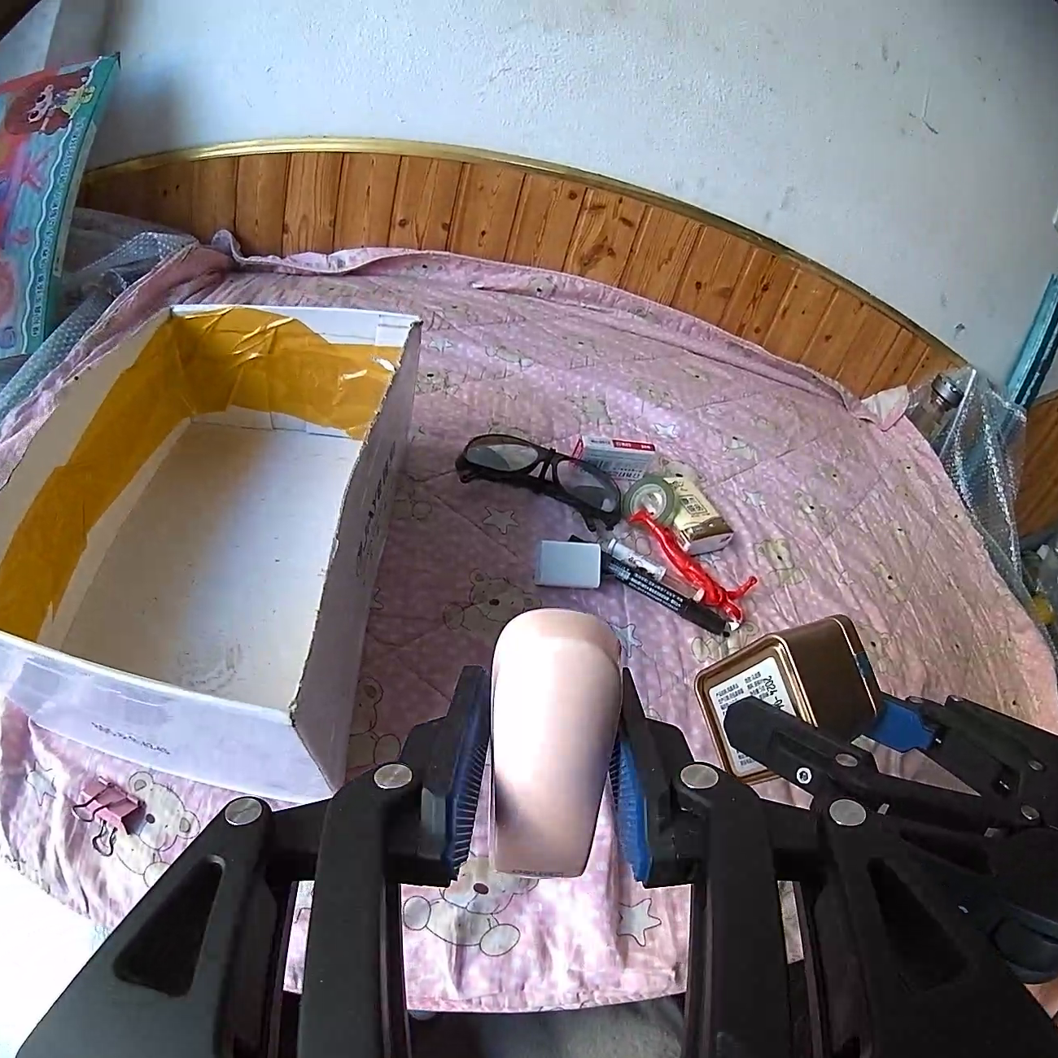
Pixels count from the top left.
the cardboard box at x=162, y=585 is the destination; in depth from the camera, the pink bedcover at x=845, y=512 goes closer
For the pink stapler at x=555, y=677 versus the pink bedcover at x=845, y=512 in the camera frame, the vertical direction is down.
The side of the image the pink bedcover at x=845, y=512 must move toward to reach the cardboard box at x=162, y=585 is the left.
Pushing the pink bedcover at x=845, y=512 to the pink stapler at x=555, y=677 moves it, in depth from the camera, closer
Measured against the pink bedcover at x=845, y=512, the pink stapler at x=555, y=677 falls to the left in the image.
